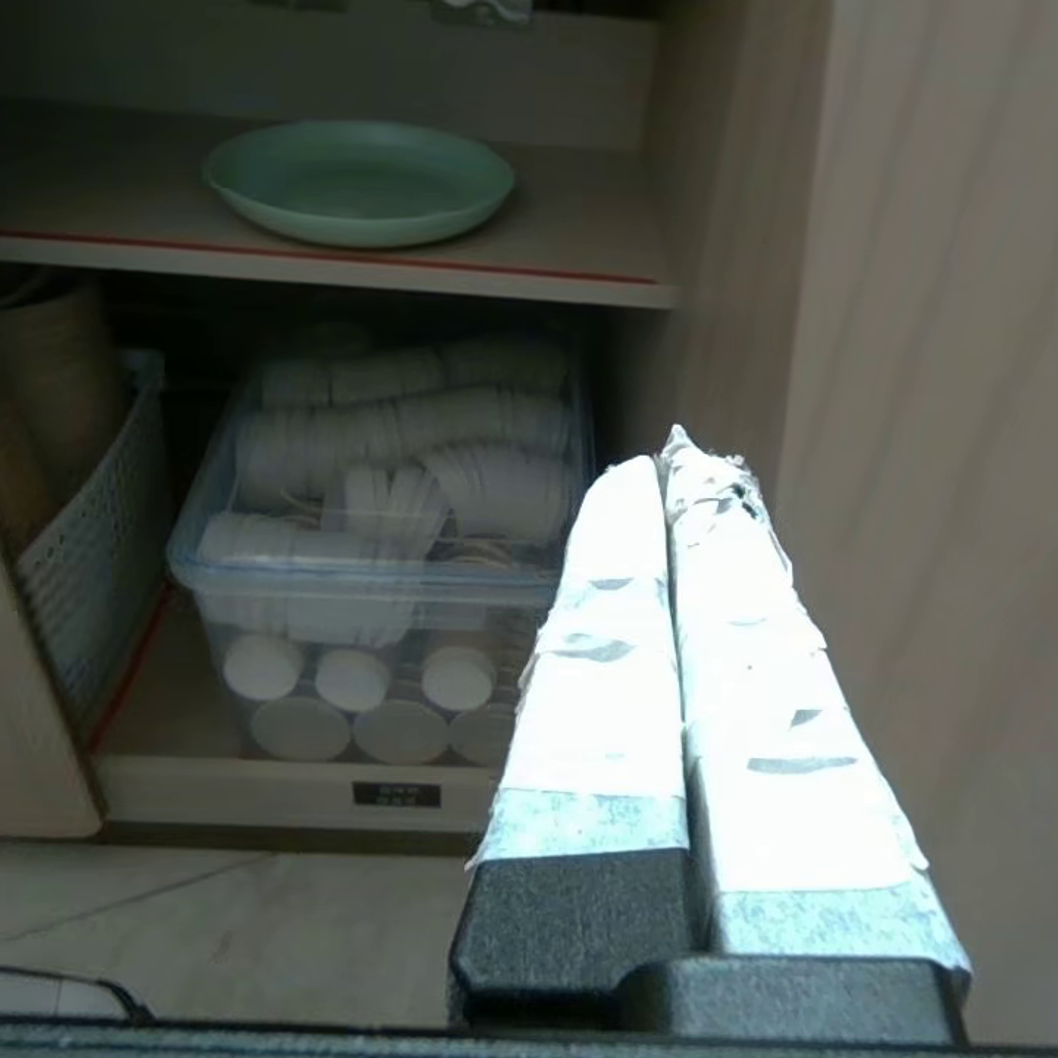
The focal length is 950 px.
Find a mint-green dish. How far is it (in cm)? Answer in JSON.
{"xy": [363, 185], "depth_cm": 69.0}
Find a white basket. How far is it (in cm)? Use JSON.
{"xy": [88, 570], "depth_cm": 78.0}
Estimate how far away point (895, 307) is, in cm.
27.8
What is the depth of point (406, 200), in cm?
67.2
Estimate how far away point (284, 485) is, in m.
0.776
